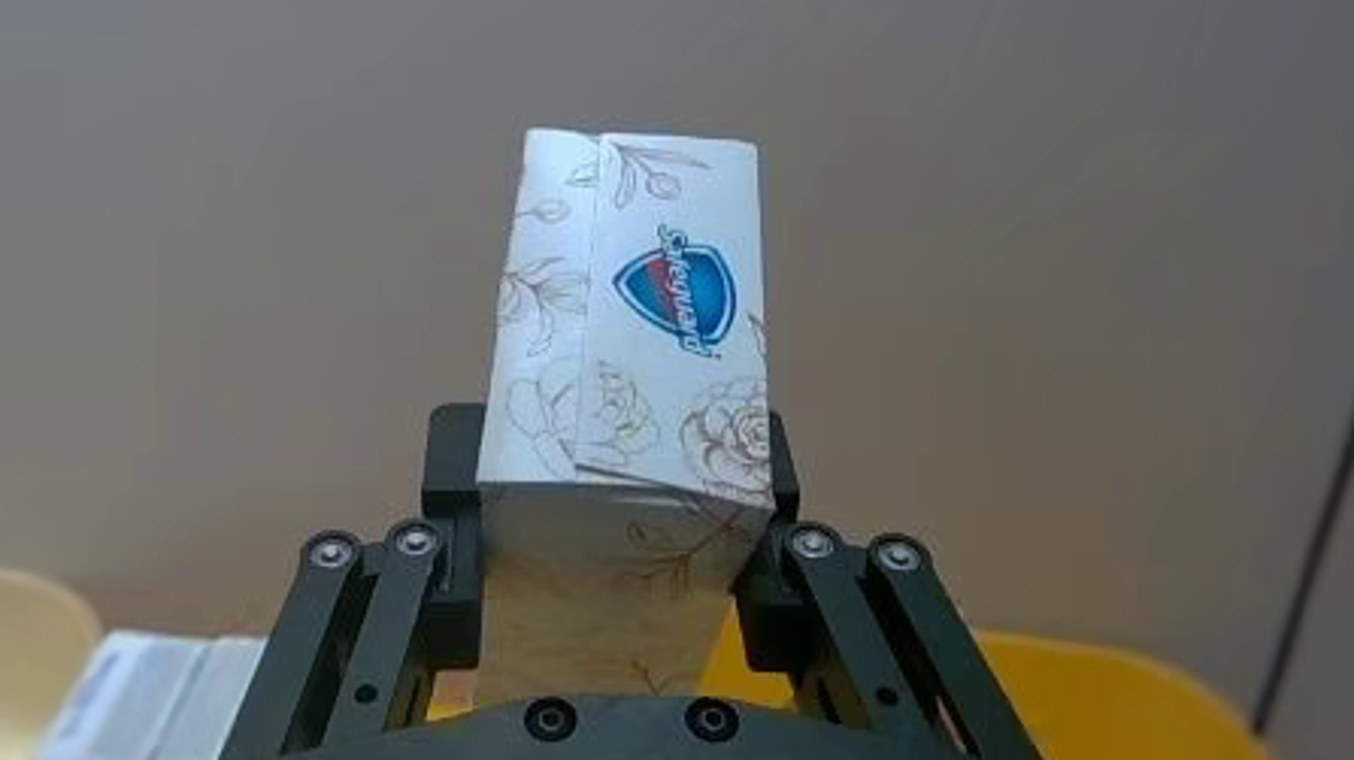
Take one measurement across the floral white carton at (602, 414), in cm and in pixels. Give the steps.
Real size ~ 3.6 cm
Edges: (489, 414), (767, 414)
Size in the image = 767 - 489 = 278 px
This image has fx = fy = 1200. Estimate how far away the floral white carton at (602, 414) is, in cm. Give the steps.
Depth = focal length * real size / size in the image = 1200 * 3.6 / 278 = 15.5 cm
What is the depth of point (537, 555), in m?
0.156
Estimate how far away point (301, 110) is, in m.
0.381
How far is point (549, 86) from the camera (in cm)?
36.8
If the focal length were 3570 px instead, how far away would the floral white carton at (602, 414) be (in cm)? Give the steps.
Depth = focal length * real size / size in the image = 3570 * 3.6 / 278 = 46.2 cm
